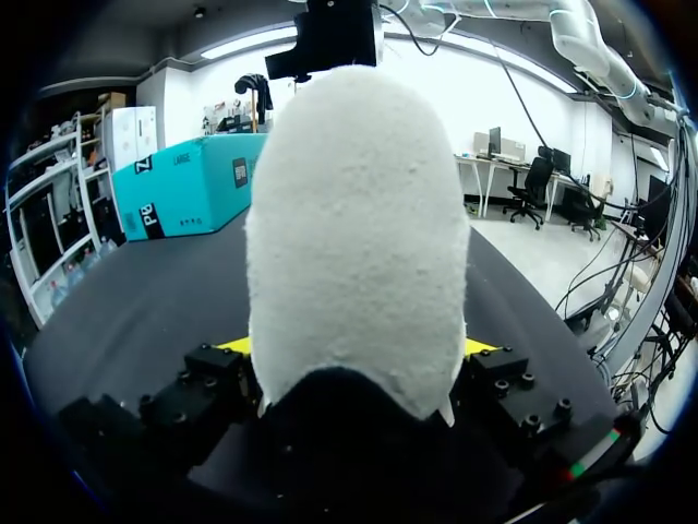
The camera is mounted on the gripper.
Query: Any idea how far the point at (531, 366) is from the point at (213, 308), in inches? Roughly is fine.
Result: About 10 in
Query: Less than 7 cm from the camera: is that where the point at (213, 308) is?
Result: No
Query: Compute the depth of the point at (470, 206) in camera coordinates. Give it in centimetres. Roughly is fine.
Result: About 294 cm
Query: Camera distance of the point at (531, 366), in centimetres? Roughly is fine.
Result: About 11 cm
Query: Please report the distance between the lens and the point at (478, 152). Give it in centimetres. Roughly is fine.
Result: About 280 cm
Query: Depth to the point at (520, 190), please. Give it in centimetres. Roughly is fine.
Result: About 235 cm
